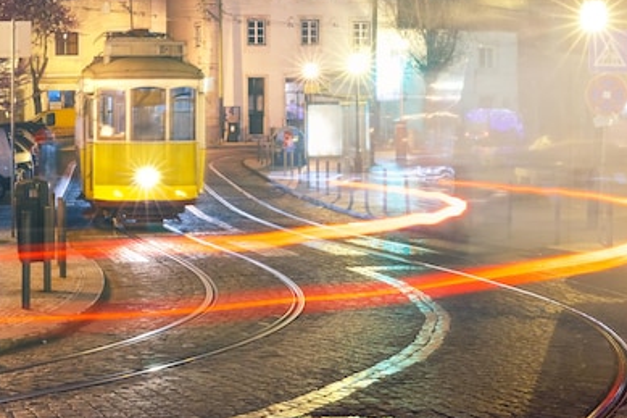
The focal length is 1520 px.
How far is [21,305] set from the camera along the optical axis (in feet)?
50.8

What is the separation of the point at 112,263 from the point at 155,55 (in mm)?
7881

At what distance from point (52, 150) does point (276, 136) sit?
28.0 feet

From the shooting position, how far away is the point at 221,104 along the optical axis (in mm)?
74291

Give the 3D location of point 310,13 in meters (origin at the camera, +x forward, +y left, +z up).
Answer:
(76.76, 0.17, 9.84)

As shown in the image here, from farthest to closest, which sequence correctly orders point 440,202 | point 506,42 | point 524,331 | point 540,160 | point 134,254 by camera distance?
point 506,42, point 540,160, point 440,202, point 134,254, point 524,331

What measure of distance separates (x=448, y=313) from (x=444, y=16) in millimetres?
43536

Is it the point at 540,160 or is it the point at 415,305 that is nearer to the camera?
the point at 415,305

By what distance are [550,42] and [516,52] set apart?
425 inches

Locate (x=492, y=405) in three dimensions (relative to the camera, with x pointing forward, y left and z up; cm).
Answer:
(1047, -123, -135)

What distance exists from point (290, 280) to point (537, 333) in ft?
17.2

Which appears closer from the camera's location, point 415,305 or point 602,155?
point 415,305

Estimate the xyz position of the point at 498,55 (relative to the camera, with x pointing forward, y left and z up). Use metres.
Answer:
(74.24, -8.99, 7.43)

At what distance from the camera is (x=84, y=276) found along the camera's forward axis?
732 inches

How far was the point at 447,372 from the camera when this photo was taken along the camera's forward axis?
11951 mm

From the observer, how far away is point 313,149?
42.7m

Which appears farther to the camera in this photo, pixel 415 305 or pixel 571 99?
pixel 571 99

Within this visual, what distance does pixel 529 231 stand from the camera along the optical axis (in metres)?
26.9

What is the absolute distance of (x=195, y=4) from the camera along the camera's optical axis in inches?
3059

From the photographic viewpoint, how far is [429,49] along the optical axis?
57.9m

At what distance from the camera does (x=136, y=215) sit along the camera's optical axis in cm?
2855

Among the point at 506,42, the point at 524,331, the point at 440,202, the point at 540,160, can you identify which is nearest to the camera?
the point at 524,331

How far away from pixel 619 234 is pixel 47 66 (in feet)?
178
